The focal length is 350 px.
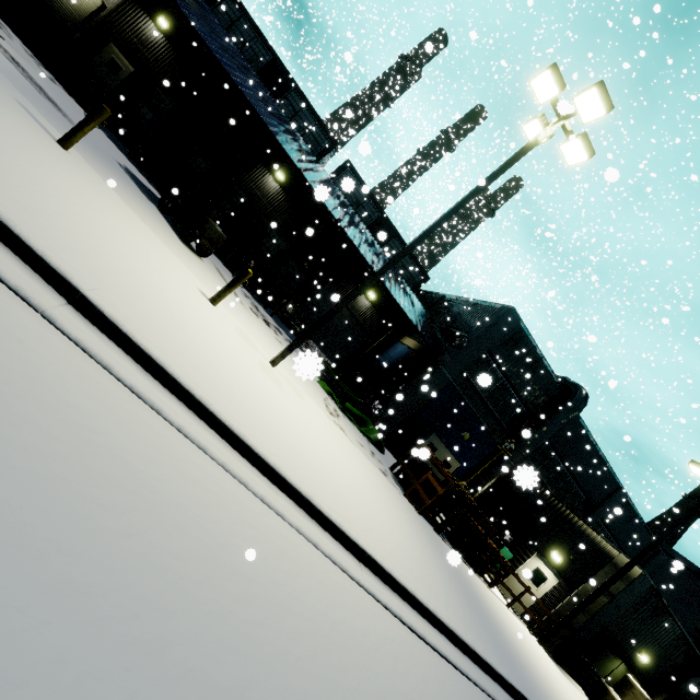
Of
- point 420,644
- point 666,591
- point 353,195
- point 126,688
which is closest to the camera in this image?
point 126,688

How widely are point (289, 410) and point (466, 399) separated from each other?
1461 cm

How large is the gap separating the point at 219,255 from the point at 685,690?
30.1m

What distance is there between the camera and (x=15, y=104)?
638 cm

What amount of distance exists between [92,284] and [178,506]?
8.53 ft

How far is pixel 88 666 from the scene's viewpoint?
171 cm

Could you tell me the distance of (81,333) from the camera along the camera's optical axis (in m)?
3.44

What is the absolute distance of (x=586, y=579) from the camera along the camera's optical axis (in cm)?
1480

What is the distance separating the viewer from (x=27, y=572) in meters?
1.77

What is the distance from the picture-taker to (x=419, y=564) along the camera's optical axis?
7.13 m

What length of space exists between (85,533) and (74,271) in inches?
110

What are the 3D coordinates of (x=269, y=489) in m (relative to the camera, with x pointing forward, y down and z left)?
(4.41, 1.76, 1.01)

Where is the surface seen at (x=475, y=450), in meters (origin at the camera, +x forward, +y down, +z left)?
(20.73, 5.93, -7.42)

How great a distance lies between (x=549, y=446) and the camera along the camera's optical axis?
2186 cm

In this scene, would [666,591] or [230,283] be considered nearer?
[230,283]

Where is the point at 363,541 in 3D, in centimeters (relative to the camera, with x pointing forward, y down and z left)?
(525, 288, -21)

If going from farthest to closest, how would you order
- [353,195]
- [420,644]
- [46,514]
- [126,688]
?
[353,195] → [420,644] → [46,514] → [126,688]

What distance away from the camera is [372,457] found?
12945mm

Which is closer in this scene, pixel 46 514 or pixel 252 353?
pixel 46 514

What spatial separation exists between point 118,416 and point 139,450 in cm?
38

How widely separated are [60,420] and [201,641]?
1.85 m

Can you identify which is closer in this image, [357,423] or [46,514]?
[46,514]

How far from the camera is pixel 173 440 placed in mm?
3594
